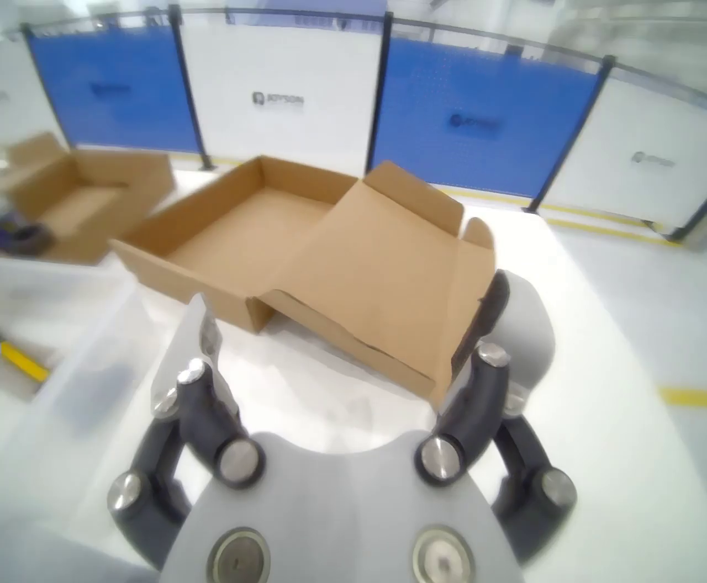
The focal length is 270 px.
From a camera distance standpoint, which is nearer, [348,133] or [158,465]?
[158,465]

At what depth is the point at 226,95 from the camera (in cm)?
202.0

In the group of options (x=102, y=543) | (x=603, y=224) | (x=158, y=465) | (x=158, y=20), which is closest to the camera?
(x=158, y=465)

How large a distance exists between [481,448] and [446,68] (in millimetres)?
2334

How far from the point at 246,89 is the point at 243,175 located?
2.042m

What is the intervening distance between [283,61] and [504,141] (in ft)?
5.786

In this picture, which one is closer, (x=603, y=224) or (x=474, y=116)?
(x=474, y=116)

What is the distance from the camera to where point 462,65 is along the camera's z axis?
1.702 m

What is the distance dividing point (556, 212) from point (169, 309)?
3.074 metres

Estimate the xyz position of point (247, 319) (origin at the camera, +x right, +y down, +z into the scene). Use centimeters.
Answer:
(-10.9, 4.1, 29.2)

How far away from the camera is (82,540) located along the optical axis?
17.3 centimetres

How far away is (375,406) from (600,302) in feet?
1.320

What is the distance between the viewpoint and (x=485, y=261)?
43.1cm

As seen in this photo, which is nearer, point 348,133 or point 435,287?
point 435,287

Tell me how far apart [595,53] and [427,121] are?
1173 millimetres

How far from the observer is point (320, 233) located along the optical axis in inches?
13.63

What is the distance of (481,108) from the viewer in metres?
1.865

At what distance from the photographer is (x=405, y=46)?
1.674 metres

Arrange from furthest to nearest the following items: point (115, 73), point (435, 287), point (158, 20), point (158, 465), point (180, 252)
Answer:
point (115, 73)
point (158, 20)
point (180, 252)
point (435, 287)
point (158, 465)

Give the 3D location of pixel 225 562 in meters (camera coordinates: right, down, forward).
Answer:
(-0.021, 0.050, 0.043)

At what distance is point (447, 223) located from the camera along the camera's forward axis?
481mm

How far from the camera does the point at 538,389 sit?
0.287 m

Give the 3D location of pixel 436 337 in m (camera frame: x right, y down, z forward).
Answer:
(0.103, 0.064, 0.302)
